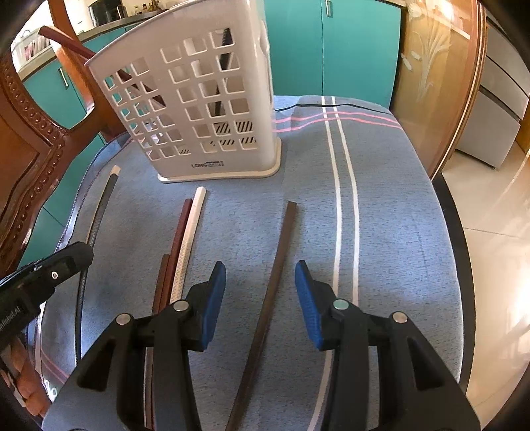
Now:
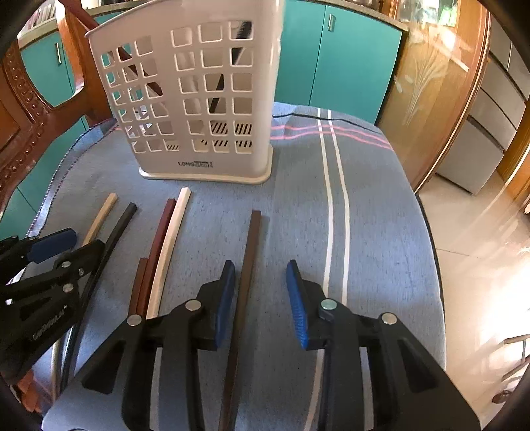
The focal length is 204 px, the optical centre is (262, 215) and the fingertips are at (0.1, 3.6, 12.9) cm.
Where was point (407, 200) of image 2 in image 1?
[418, 178]
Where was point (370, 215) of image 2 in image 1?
[378, 196]
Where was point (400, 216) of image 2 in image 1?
[410, 195]
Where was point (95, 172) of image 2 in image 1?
[116, 183]
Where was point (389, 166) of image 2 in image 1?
[397, 146]
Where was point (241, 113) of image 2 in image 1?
[240, 113]
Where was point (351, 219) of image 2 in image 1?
[360, 202]
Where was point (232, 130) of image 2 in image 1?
[234, 129]
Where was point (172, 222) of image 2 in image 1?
[190, 221]
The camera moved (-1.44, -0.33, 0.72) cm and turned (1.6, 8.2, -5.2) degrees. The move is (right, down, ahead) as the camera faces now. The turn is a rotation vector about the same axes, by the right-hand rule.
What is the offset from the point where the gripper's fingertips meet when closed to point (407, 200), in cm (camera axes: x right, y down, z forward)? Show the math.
Same point in image 1: (418, 178)
Lens distortion: too large to triangulate
Depth: about 15.4 cm
Right of the camera: about 13.5 cm
Down from the camera: about -1.4 cm
From the fingertips = (right, down, depth) - fingertips = (13.5, -1.4, 15.4) - (0.1, 3.6, 12.9) = (13.4, -5.0, 2.5) cm
Between the fingers? no
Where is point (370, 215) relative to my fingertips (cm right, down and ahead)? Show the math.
Same point in image 1: (378, 196)
Lens distortion: too large to triangulate
Depth: about 14.8 cm
Right of the camera: about 8.7 cm
Down from the camera: about 0.0 cm
From the fingertips = (right, down, depth) - fingertips = (8.7, 0.0, 14.8) - (0.1, 3.6, 12.9) = (8.6, -3.6, 1.9) cm
Between the fingers? no
